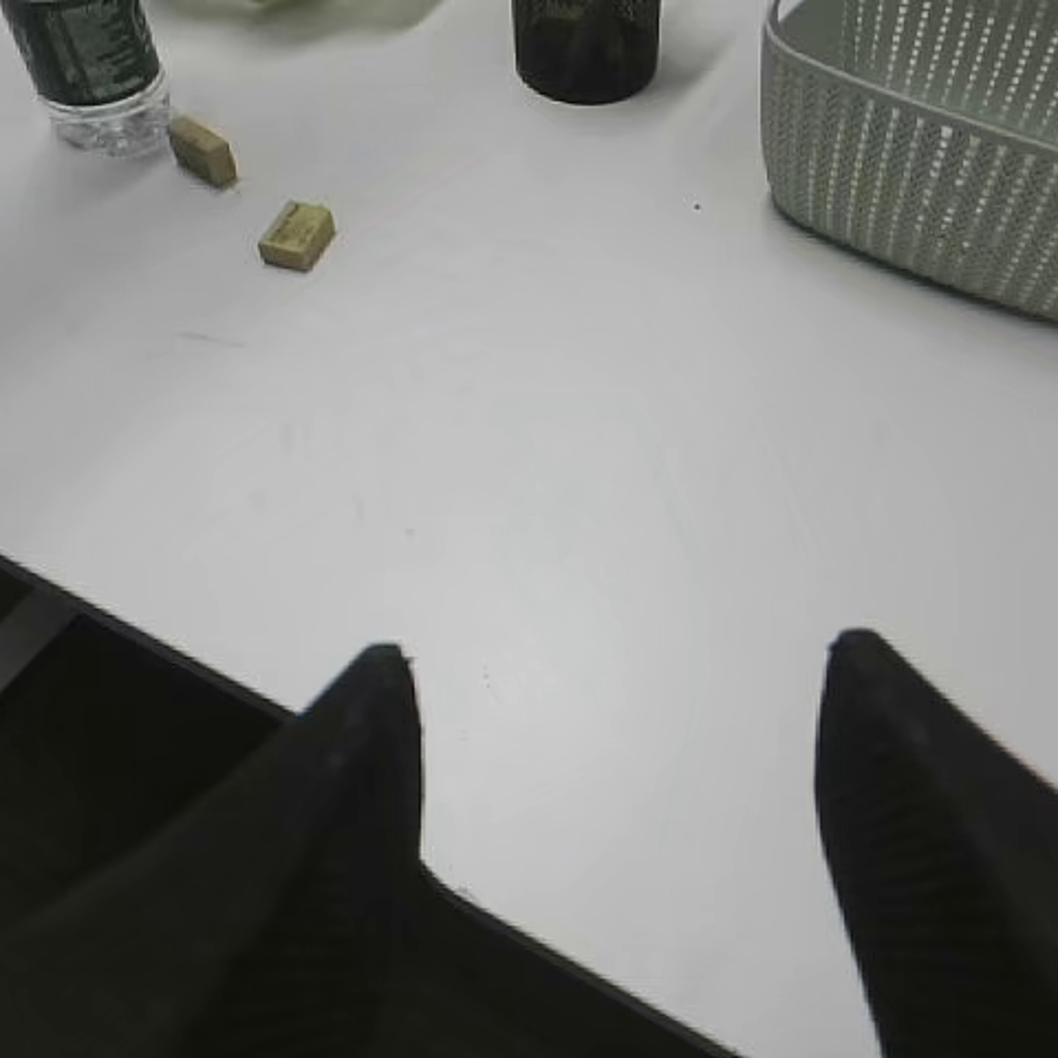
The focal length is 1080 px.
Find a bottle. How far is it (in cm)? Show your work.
Pixel: (89, 49)
Opposite edges: (38, 89), (152, 48)
Span in pixels = sqrt((152 - 38)^2 + (89 - 48)^2) = 121 px
Physical span ≈ 5.4 cm
Distance = focal length * physical span / span in pixels = 1080 * 5.4 / 121 = 48.2 cm
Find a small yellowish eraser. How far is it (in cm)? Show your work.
Pixel: (300, 236)
Opposite edges: (278, 265), (321, 207)
Span in pixels = sqrt((321 - 278)^2 + (265 - 207)^2) = 72 px
Physical span ≈ 3.4 cm
Distance = focal length * physical span / span in pixels = 1080 * 3.4 / 72 = 51.0 cm
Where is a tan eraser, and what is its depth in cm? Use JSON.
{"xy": [197, 144], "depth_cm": 50.4}
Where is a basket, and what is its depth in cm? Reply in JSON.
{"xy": [1019, 153], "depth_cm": 41.9}
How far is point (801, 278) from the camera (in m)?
0.495
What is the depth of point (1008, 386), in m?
0.459
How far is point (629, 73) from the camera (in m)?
0.567
